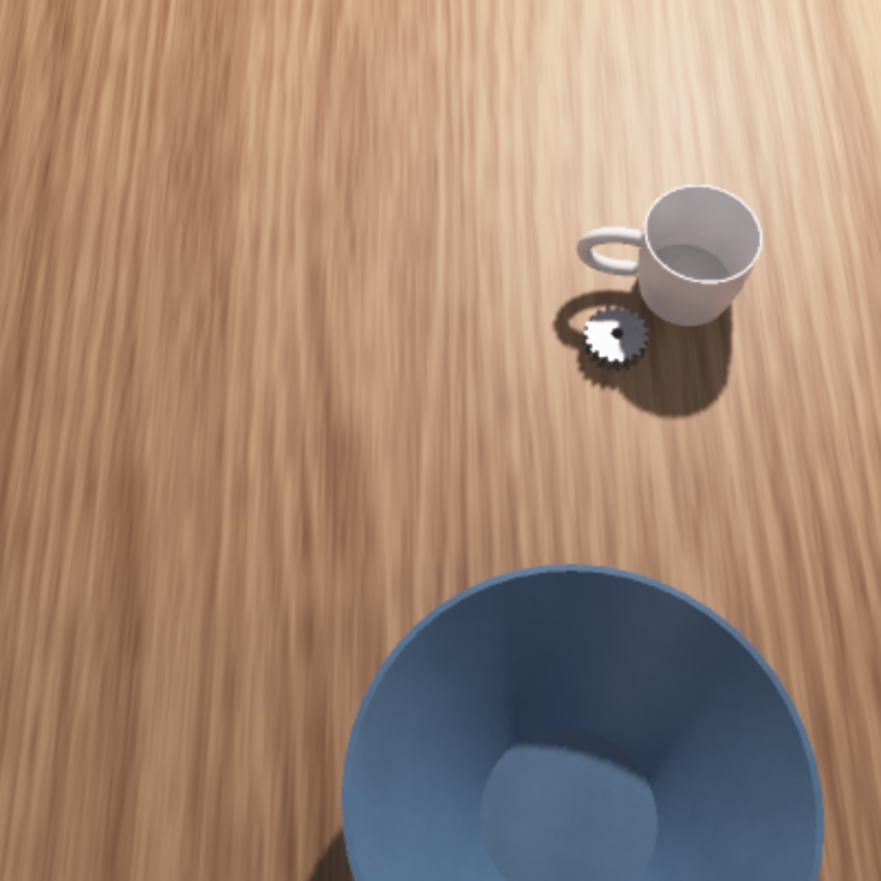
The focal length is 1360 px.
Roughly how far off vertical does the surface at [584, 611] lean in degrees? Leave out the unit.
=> 46
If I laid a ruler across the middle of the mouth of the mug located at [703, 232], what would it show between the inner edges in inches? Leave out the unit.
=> 2.8
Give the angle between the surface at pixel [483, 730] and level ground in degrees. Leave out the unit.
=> 44
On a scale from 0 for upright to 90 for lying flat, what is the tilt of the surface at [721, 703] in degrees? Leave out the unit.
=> 46
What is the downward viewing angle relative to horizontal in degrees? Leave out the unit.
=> 65
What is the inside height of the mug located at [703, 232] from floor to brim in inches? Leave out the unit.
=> 2.3
